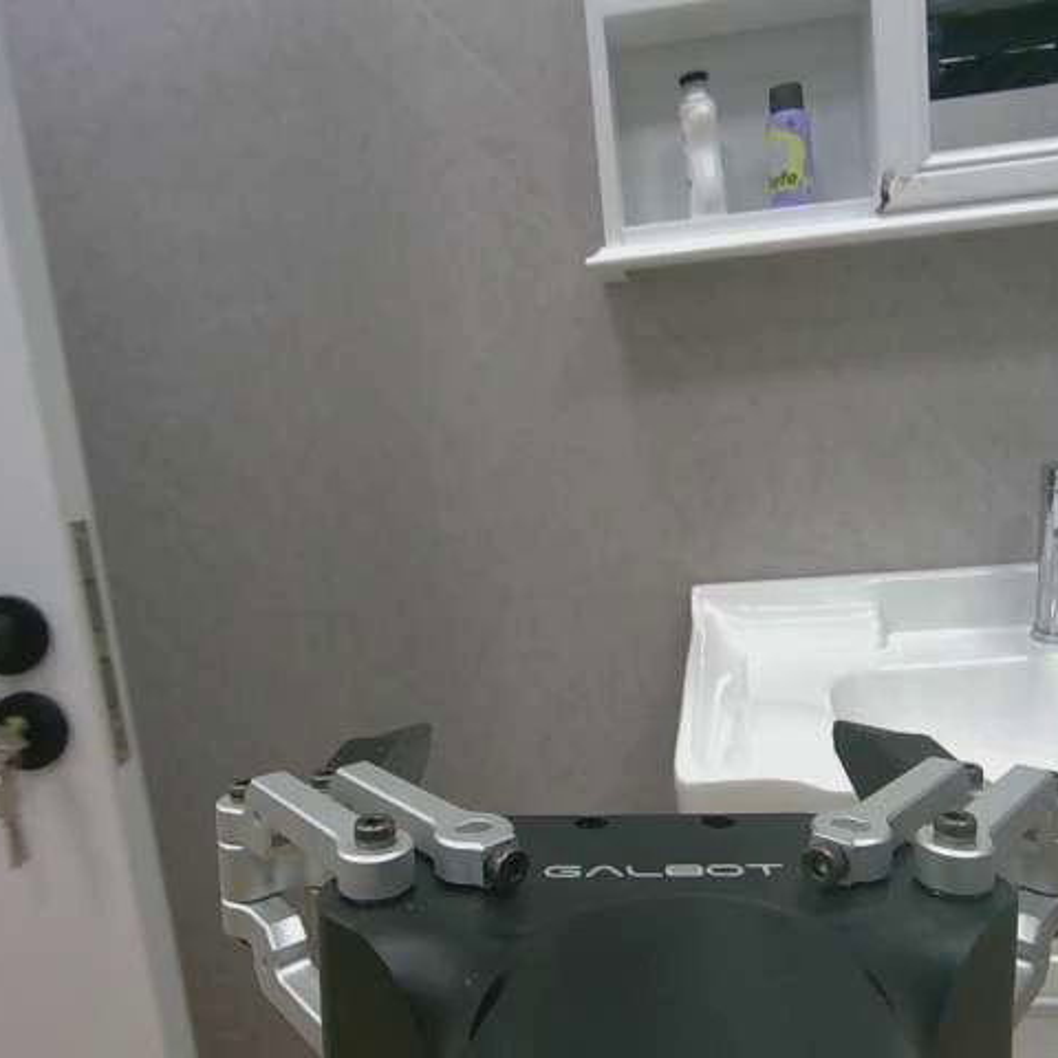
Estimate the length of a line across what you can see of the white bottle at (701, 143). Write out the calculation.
True span: about 14.0 cm
Opposite edges: (692, 71), (710, 213)
Apparent span = sqrt((710 - 692)^2 + (213 - 71)^2) = 143 px
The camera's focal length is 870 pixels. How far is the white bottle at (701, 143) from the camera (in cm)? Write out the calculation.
Depth = focal length * true span / apparent span = 870 * 14.0 / 143 = 85.2 cm
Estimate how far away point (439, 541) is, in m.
1.020
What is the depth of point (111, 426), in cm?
104.2
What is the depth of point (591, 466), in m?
0.978
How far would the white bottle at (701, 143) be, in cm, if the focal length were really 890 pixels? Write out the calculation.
Depth = focal length * true span / apparent span = 890 * 14.0 / 143 = 87.1 cm
